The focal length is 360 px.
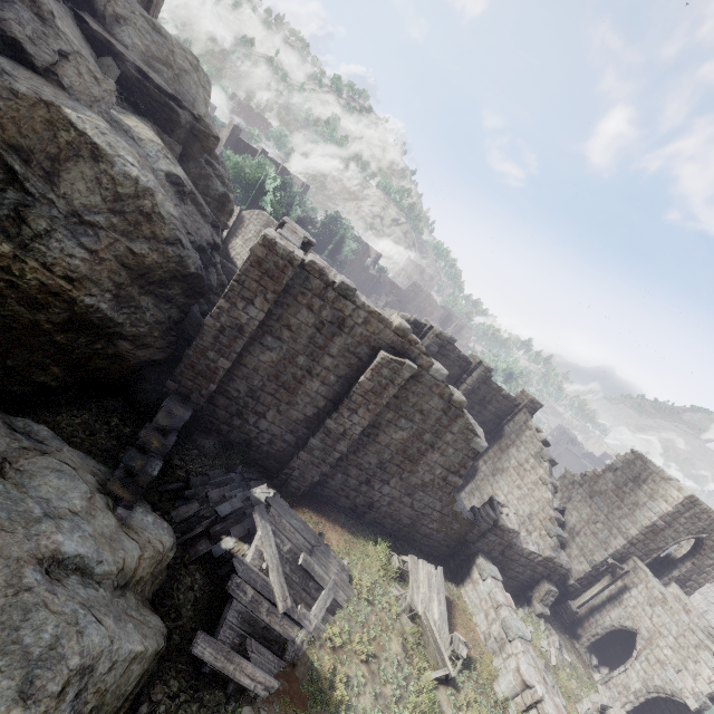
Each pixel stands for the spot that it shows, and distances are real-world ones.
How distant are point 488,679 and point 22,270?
1794 cm

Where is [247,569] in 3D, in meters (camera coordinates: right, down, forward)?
(-2.62, 5.06, 8.51)

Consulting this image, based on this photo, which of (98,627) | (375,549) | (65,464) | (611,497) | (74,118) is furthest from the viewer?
(611,497)

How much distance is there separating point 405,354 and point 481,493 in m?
16.1

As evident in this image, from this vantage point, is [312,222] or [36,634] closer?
[36,634]

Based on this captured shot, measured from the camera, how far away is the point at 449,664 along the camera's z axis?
10875 millimetres

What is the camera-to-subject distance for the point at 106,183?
8.71 m

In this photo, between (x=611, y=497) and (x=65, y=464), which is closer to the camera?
(x=65, y=464)

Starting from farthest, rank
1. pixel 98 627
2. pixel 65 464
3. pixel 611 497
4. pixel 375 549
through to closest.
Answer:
1. pixel 611 497
2. pixel 375 549
3. pixel 65 464
4. pixel 98 627

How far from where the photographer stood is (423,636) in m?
11.9

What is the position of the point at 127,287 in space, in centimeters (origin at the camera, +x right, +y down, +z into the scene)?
(-624, -190, 971)

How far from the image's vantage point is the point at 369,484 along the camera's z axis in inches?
565

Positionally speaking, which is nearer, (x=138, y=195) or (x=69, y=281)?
(x=69, y=281)

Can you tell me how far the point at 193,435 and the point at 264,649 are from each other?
270 inches

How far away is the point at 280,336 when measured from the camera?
11.5 m

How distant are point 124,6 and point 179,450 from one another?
18.2m

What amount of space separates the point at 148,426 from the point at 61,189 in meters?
6.11

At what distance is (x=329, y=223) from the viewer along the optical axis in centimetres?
5669

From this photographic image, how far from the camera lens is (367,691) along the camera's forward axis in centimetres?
912

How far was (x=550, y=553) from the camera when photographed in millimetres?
17062

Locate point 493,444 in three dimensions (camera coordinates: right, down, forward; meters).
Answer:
(9.61, 6.16, 25.09)

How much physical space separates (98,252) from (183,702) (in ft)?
31.9

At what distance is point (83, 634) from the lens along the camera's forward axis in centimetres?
503
